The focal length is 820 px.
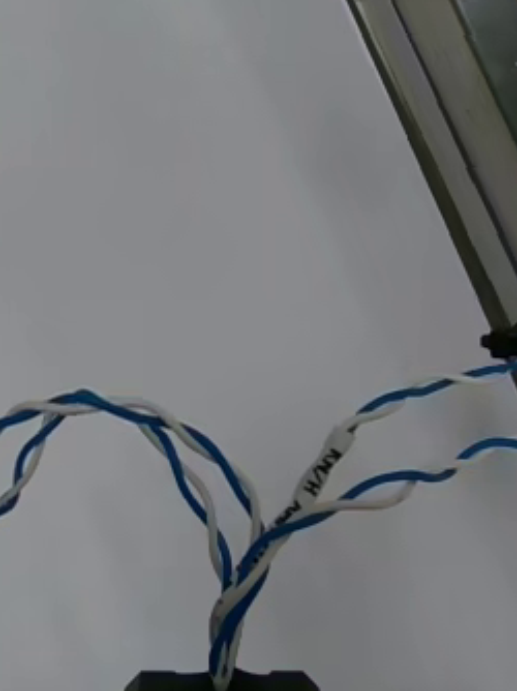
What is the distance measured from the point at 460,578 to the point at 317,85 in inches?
4.34

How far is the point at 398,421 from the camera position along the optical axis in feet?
0.583

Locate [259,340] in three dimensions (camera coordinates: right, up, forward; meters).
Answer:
(0.000, 0.001, 0.177)

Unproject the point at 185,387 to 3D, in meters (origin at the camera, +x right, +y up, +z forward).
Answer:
(-0.016, -0.009, 0.179)

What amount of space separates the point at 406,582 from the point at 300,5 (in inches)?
4.94

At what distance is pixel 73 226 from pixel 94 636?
0.306 feet

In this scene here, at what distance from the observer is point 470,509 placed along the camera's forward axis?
180 millimetres

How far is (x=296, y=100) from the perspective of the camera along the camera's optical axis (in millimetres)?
169

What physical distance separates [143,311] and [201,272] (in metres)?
0.015

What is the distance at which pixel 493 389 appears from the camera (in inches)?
6.92

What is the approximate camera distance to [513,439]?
0.580 ft

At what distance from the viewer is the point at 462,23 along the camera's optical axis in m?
0.139

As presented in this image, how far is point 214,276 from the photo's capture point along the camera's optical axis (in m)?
0.175

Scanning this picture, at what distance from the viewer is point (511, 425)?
177 mm

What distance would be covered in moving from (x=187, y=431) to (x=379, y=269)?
0.054 m

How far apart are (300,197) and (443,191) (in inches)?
1.17

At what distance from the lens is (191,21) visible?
0.167m

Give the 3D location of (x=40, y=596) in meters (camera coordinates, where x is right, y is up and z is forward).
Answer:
(-0.050, -0.057, 0.188)
